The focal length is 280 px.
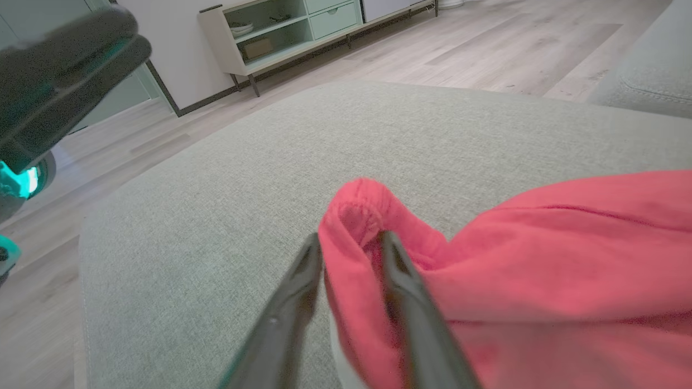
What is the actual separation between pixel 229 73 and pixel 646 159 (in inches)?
85.92

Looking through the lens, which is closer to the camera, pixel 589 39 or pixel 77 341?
pixel 77 341

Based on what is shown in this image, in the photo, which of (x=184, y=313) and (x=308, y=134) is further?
(x=308, y=134)

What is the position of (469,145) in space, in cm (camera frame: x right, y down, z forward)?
(10.3, -4.1, 23.4)

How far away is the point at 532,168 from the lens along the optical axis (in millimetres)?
193

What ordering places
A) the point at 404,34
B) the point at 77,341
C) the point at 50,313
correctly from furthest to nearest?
the point at 404,34, the point at 50,313, the point at 77,341

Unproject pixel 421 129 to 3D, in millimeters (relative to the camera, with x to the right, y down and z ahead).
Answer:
(74, -63, 275)

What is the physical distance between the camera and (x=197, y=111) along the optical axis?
191.1cm

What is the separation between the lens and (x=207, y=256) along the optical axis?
210 mm

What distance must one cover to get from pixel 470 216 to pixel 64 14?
310.5 centimetres

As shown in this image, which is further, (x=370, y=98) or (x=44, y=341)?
(x=44, y=341)

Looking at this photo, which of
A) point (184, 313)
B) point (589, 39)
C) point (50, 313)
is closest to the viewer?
point (184, 313)

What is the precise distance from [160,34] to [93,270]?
189.6 cm

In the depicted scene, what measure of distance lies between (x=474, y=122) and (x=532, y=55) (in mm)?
1513

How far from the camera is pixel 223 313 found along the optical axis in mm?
167

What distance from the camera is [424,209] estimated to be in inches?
7.27

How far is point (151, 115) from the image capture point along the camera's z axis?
2.144 metres

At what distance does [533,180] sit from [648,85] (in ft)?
1.144

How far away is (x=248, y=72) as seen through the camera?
1.752 metres

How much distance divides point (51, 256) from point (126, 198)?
1.047m

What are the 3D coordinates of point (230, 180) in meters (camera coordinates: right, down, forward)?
(-0.120, -0.015, 0.291)

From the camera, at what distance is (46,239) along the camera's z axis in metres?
1.073

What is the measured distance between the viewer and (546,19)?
6.015 feet
